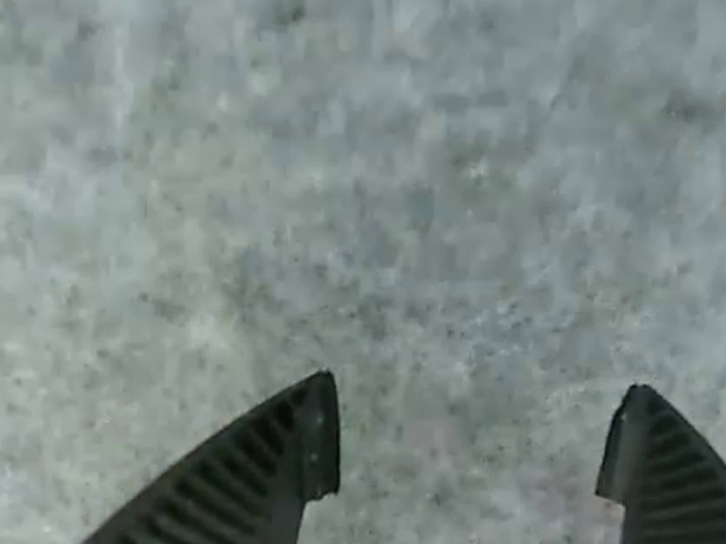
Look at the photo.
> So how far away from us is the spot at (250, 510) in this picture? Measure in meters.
0.097 m
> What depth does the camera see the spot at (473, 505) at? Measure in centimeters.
13.7 cm
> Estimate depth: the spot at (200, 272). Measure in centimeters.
12.7 cm
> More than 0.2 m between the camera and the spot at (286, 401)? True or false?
false
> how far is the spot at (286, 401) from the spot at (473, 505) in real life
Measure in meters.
0.045 m
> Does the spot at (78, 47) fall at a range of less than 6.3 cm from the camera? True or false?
false
